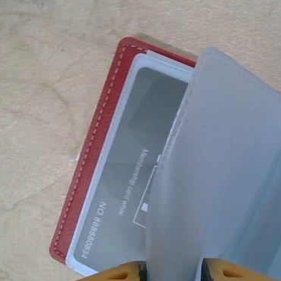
Operator: Is the grey printed card at (x=127, y=190) at a distance of less than 6.1 cm from the tips of the gripper fingers?
[A] No
[B] Yes
Robot: [B] Yes
